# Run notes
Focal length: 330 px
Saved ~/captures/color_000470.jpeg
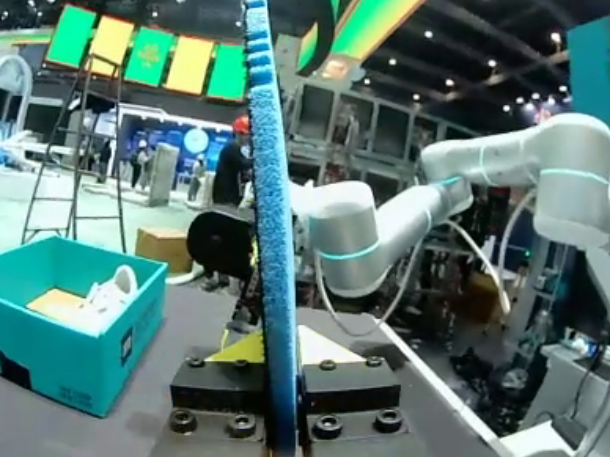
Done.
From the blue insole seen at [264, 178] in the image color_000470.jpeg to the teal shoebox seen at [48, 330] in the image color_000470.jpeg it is 41 cm.
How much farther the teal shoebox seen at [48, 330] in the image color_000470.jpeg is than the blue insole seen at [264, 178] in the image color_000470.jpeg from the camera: 24 cm.
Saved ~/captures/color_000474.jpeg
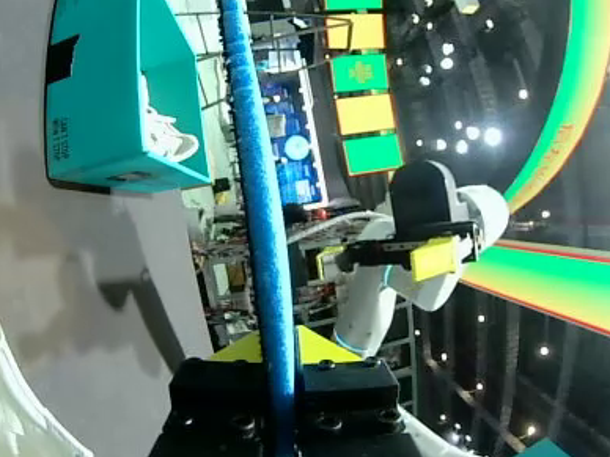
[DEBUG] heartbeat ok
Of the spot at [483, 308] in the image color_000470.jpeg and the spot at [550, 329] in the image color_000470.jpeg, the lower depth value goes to the spot at [550, 329] in the image color_000470.jpeg.
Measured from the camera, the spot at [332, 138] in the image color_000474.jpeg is 697 cm away.
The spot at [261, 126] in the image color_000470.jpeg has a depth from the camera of 7 cm.
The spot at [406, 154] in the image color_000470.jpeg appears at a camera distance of 243 cm.
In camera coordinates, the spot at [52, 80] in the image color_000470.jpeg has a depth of 481 cm.
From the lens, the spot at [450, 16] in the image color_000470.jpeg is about 445 cm away.
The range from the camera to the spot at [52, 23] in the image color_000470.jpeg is 452 cm.
